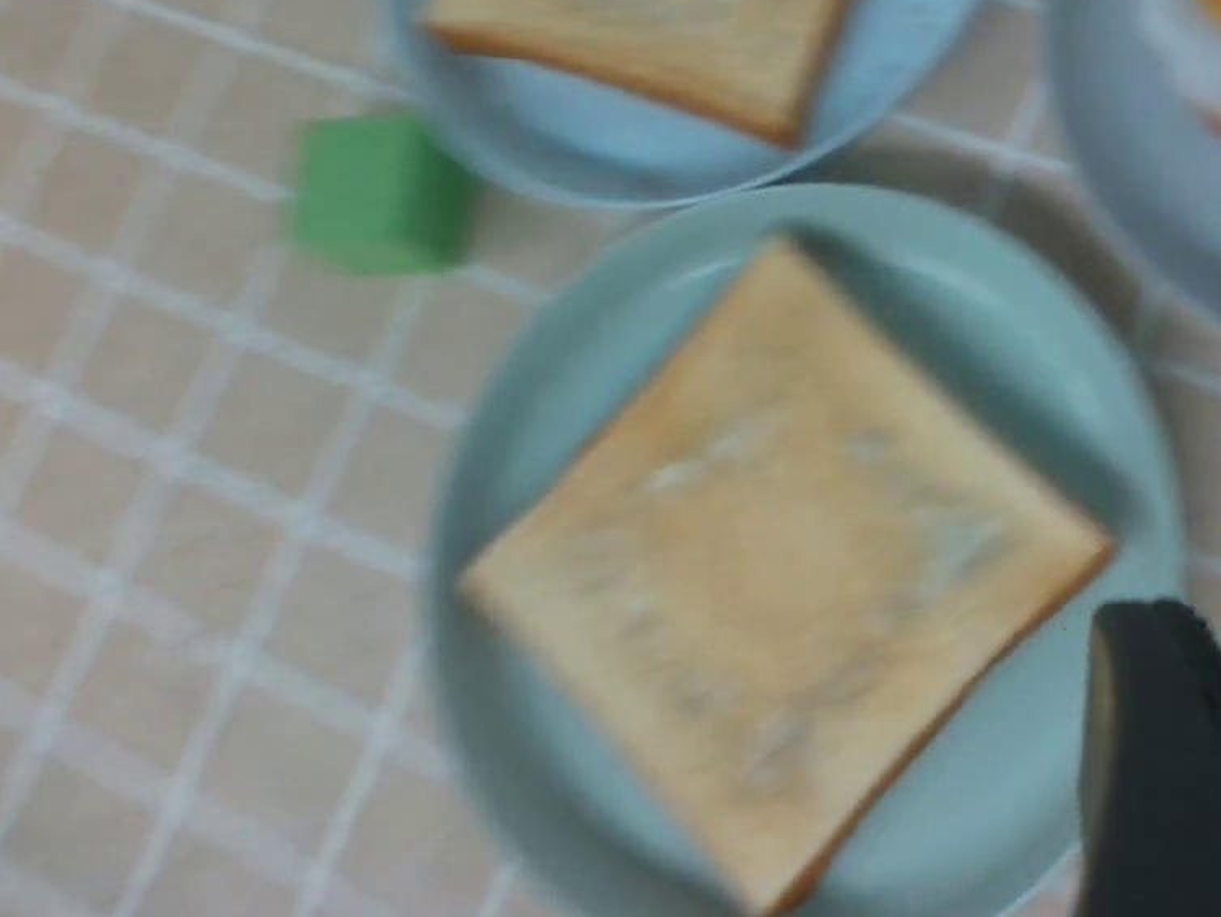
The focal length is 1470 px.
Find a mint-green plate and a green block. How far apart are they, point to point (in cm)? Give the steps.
Mint-green plate: at (967, 833), depth ≈ 34.6 cm
Green block: at (381, 202), depth ≈ 39.0 cm
Gap in the image plane ≈ 21.3 cm
Depth gap = 39.0 − 34.6 = 4.4 cm
Total distance = √(gap in the image plane² + depth gap²) = √(21.3² + 4.4²) = 21.7 cm
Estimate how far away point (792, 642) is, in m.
0.349
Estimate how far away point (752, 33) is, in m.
0.389
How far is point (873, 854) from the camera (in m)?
0.350
